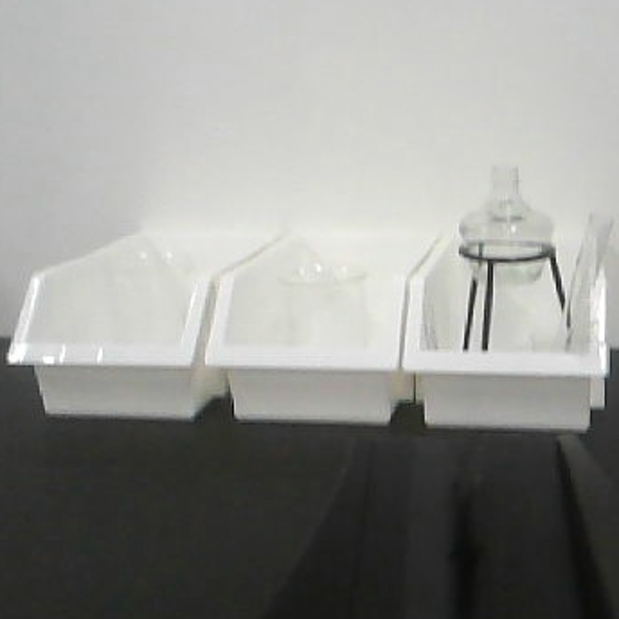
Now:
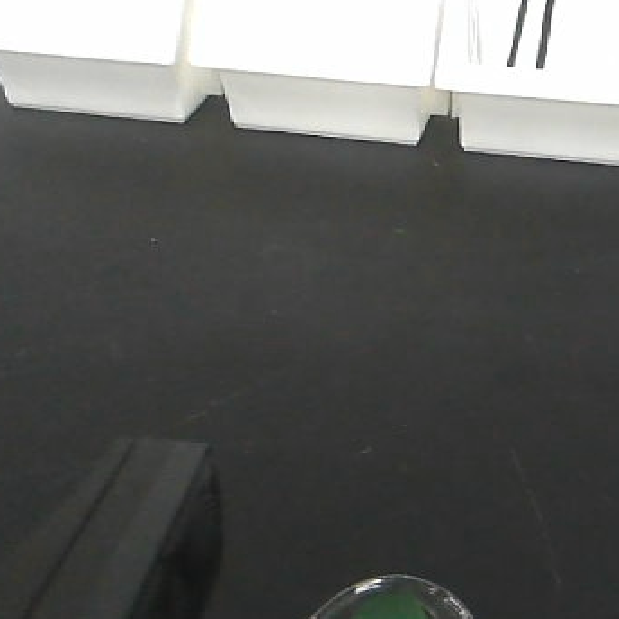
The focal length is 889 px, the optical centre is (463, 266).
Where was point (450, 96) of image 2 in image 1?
[414, 379]
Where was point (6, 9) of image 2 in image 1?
[56, 335]
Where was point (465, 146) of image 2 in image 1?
[428, 424]
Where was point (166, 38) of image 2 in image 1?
[186, 345]
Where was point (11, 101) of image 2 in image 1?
[48, 412]
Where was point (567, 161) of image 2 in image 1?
[512, 428]
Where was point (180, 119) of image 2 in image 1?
[191, 418]
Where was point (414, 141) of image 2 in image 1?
[386, 422]
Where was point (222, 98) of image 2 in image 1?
[226, 397]
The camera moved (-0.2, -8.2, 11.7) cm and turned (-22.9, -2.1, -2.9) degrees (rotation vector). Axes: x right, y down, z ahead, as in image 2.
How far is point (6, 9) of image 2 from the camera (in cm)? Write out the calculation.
Match in image 1: (56, 335)
Lens distortion: small
Without the rotation = (56, 335) rotated by (22.9, 2.1, 2.9) degrees = (80, -50)
Shift in x = 80 − 6 = 74 px
Pixels from centre = 80 − 463 = -383 px
Depth = (focal length × move right − pixels from centre × move ahead) / shift = (889 × (-0.2) − (-383) × 11.7) / 74 = (-177.8 − (-4481.1)) / 74 = 4303.3 / 74 = 58.2 cm
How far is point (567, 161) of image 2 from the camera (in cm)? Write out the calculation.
Match in image 1: (512, 428)
Lens distortion: small
Without the rotation = (512, 428) rotated by (22.9, 2.1, 2.9) degrees = (546, 71)
Shift in y = 71 − 161 = -90 px
Pixels from centre = 71 − 266 = -195 px
Depth = (focal length × move down − pixels from centre × move ahead) / shift = (889 × (-8.2) − (-195) × 11.7) / (-90) = (-7289.8 − (-2281.5)) / (-90) = -5008.3 / (-90) = 55.6 cm
